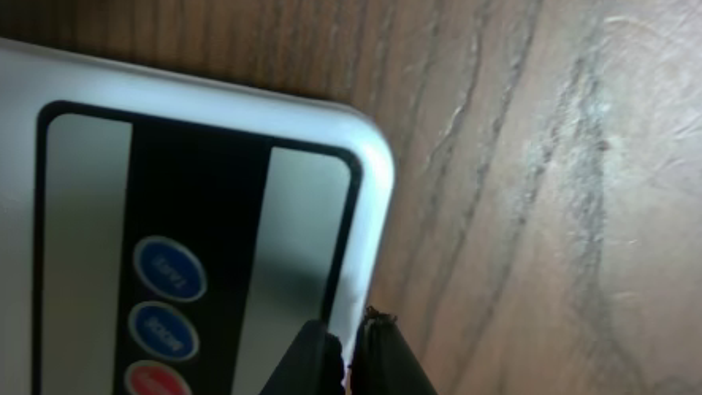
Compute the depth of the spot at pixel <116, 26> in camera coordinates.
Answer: Maybe 0.099m.
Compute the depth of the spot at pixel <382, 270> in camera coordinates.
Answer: Maybe 0.118m.
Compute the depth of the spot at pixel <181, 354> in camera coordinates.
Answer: Maybe 0.103m.
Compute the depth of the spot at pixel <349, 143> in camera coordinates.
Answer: Maybe 0.092m.
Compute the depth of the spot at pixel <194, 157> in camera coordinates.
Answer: Maybe 0.089m.
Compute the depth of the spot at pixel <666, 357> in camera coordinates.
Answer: Maybe 0.126m.
